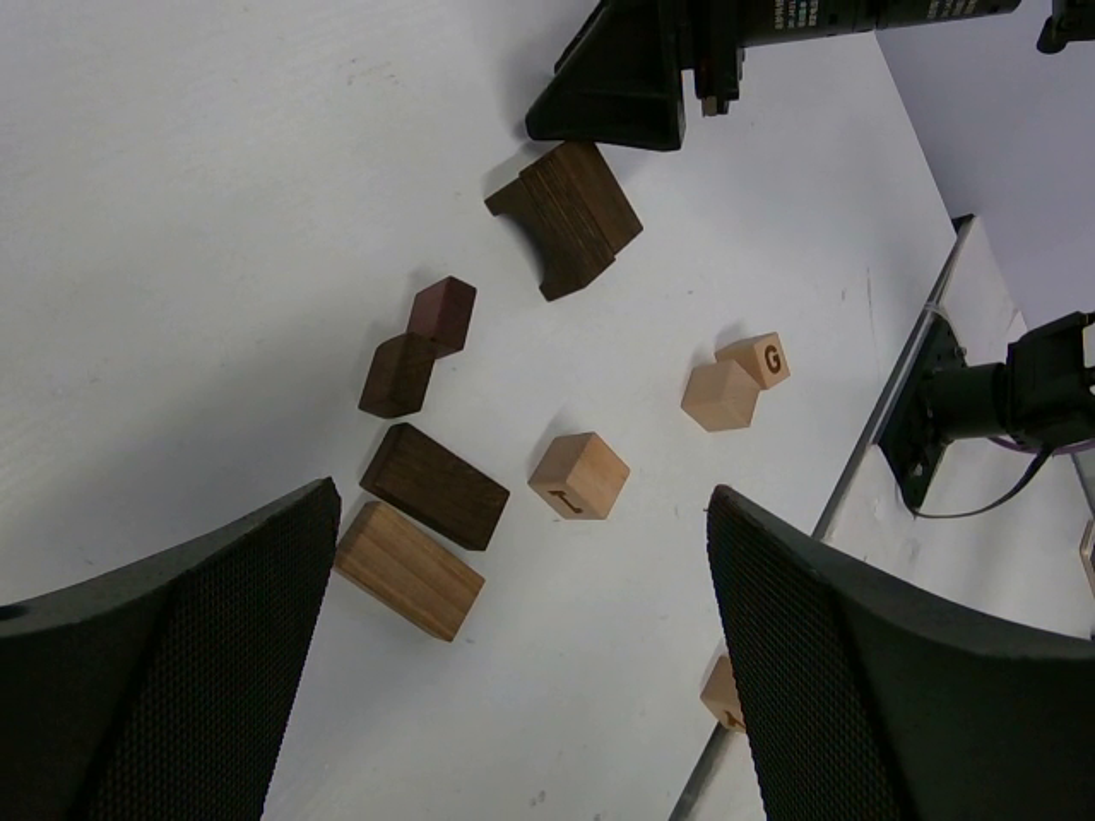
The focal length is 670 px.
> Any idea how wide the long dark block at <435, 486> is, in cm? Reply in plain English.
Width-wise, the long dark block at <435, 486> comes in at 3.1 centimeters.
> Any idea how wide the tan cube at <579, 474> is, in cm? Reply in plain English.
Width-wise, the tan cube at <579, 474> comes in at 4.2 centimeters.
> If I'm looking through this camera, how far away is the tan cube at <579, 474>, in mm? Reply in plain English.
The depth of the tan cube at <579, 474> is 304 millimeters.
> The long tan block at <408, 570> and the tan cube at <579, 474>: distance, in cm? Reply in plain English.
The Euclidean distance from the long tan block at <408, 570> to the tan cube at <579, 474> measures 8.7 centimeters.
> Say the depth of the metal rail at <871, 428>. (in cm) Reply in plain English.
The metal rail at <871, 428> sits 54.1 centimeters from the camera.
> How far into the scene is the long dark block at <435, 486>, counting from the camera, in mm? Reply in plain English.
Measured from the camera, the long dark block at <435, 486> is 274 millimeters away.
